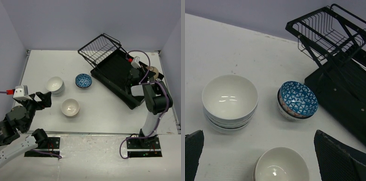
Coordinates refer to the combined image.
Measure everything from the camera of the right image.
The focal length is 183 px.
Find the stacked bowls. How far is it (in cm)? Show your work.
Position in the image: (230, 98)
Edge pixels: (230, 74), (230, 130)
Size in the image = 130 - 74 = 56 px
Actual size: about 12.4 cm
Depth = focal length * actual size / size in the image = 183 * 12.4 / 56 = 40.5 cm
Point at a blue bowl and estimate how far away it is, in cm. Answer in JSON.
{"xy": [297, 99], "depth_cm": 55.1}
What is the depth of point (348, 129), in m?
0.582
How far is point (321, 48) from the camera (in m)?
0.498
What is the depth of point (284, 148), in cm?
38.5
